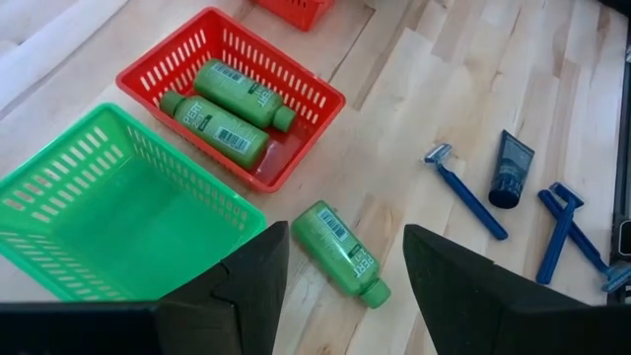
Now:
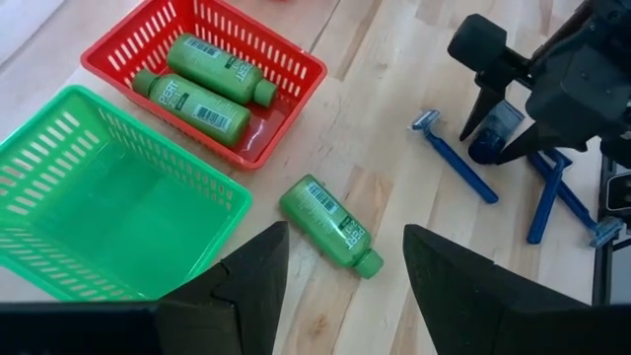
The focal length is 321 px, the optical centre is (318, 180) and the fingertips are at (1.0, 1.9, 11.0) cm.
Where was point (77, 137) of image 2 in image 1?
[104, 151]
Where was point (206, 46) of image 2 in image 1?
[231, 72]
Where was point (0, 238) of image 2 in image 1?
[23, 244]
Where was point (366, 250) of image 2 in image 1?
[374, 280]
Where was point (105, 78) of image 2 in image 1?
[136, 97]
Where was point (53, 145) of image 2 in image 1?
[82, 157]
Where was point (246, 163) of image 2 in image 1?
[262, 186]
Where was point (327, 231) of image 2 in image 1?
[337, 258]
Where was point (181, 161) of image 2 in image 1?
[200, 180]
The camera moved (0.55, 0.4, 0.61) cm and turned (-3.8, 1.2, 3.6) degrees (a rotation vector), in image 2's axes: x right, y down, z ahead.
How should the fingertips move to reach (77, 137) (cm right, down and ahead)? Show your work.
Match in image 1: (104, 151)
Lens distortion: small, but the parallax is too slight for a reliable depth
Depth by eye ≈ 24.0 cm
Right of the camera ≈ -18.3 cm
Down from the camera ≈ -3.3 cm
From the fingertips = (right, down, depth) − fingertips = (-18.3, -3.3, 24.0) − (1.0, 1.9, 11.0) = (-19.3, -5.2, 13.0) cm
Would the fingertips close on that exact spot? no
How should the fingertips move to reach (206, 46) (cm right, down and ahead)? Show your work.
Match in image 1: (231, 72)
Lens distortion: small
Without the rotation = (231, 72) rotated by (3.8, -1.2, -3.6) degrees = (214, 53)
Parallax in x = 214 − 206 = 8 px, too small to triangulate
Depth by eye ≈ 27.7 cm
Right of the camera = (x − centre x) × depth / focal length = (206 − 318) × 27.7 / 321 = -9.7 cm
Down from the camera = (y − centre y) × depth / focal length = (46 − 180) × 27.7 / 321 = -11.6 cm
From the fingertips = (right, down, depth) − fingertips = (-9.7, -11.6, 27.7) − (1.0, 1.9, 11.0) = (-10.7, -13.5, 16.7) cm
Would the fingertips close on that exact spot? no
